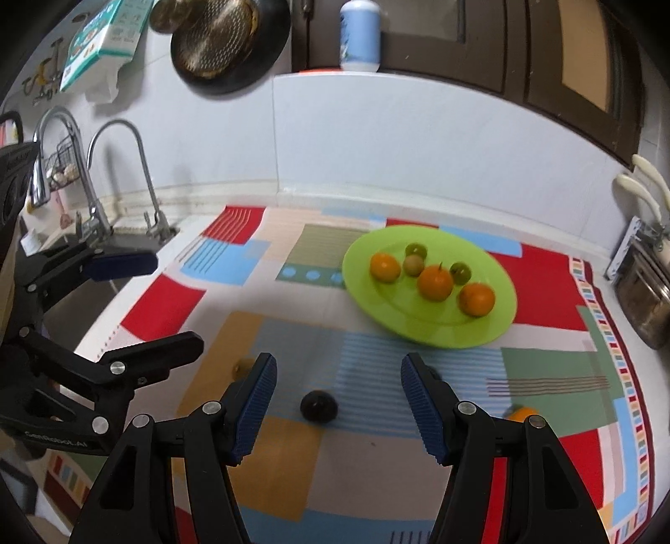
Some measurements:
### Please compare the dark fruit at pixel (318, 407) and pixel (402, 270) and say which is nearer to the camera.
the dark fruit at pixel (318, 407)

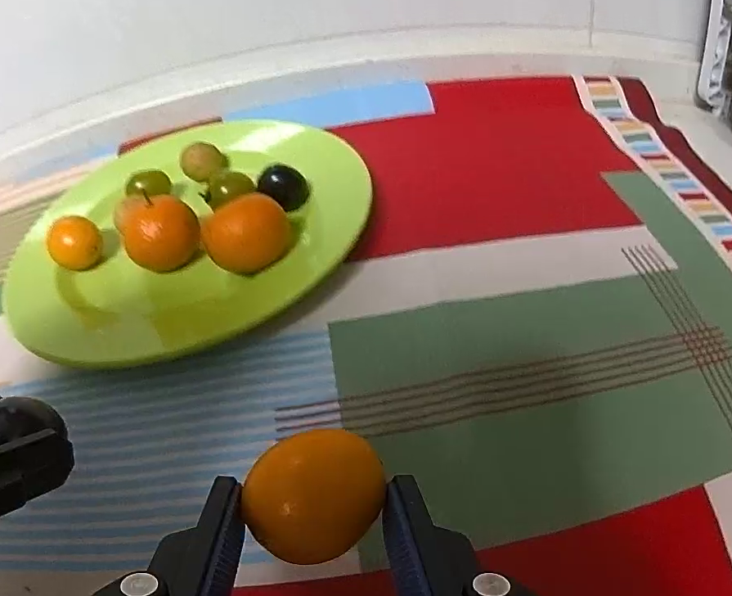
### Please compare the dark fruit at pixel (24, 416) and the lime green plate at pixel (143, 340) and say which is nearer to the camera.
the dark fruit

